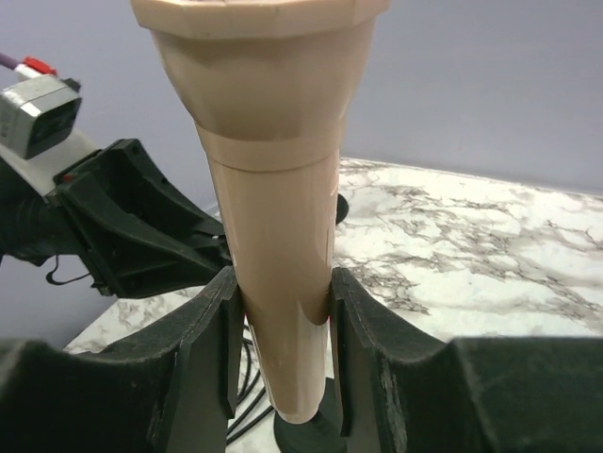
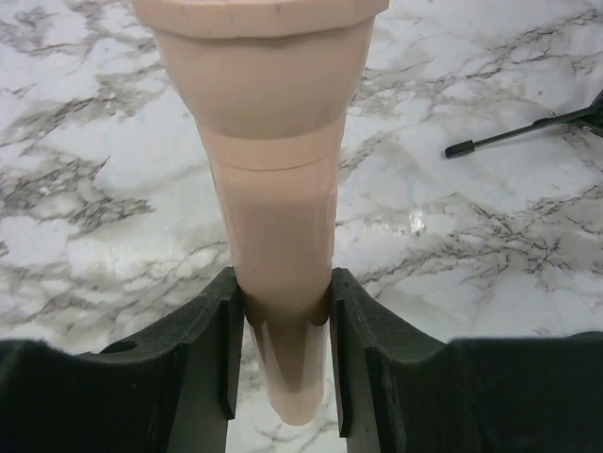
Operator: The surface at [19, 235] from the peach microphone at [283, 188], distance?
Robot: 0.313 m
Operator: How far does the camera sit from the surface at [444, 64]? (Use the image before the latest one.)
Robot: 0.631 m
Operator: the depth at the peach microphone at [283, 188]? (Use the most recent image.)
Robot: 0.082 m
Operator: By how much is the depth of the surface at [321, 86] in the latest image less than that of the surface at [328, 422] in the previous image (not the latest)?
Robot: 0.375 m
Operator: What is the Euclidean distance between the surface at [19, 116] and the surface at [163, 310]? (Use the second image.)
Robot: 0.202 m
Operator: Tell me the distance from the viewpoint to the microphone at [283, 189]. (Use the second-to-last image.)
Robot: 0.082 m
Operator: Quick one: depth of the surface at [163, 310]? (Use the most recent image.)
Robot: 0.292 m
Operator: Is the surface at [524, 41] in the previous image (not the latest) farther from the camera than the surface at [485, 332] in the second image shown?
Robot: yes
